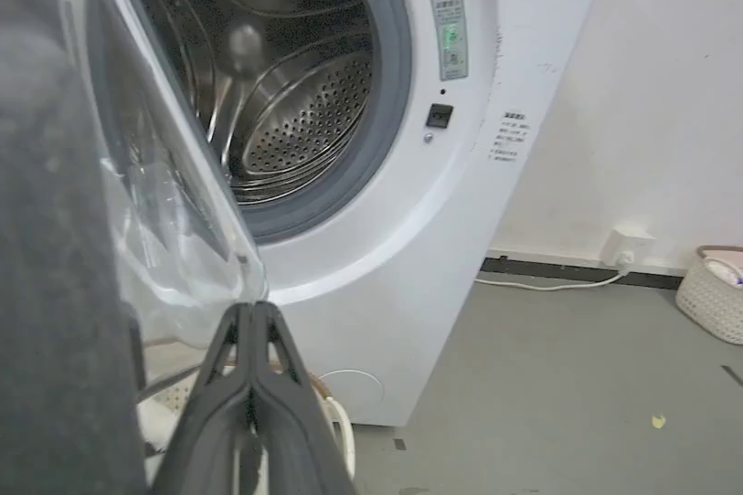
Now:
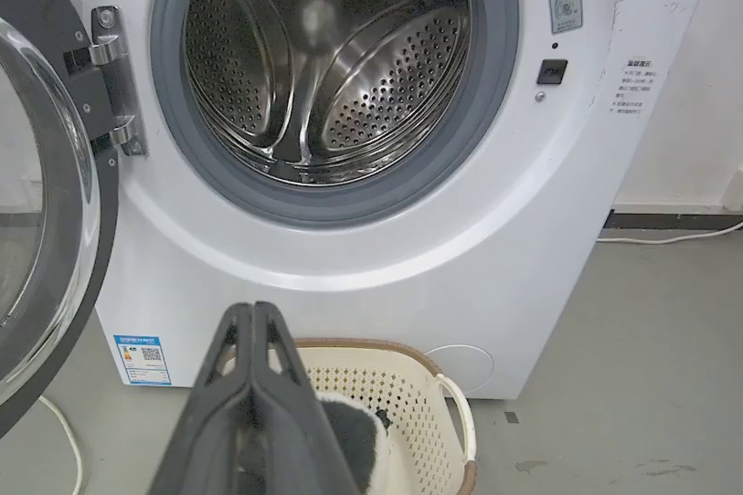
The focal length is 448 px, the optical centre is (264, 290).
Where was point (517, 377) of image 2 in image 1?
[405, 404]
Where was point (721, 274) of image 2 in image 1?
[595, 321]
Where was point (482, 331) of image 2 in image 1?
[374, 358]
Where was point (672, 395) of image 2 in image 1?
[545, 429]
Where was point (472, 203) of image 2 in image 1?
[366, 232]
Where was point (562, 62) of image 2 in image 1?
[448, 108]
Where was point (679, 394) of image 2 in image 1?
[551, 428]
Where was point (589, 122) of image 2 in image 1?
[471, 166]
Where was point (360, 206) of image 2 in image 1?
[261, 226]
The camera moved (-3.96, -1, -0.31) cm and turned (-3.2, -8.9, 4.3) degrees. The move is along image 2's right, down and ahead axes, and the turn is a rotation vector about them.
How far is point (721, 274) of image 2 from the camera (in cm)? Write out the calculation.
Match in image 1: (595, 321)
Lens distortion: too large to triangulate
Depth ~ 88.4 cm
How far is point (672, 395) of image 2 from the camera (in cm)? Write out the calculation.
Match in image 1: (545, 429)
Lens distortion: too large to triangulate
Depth ~ 67.5 cm
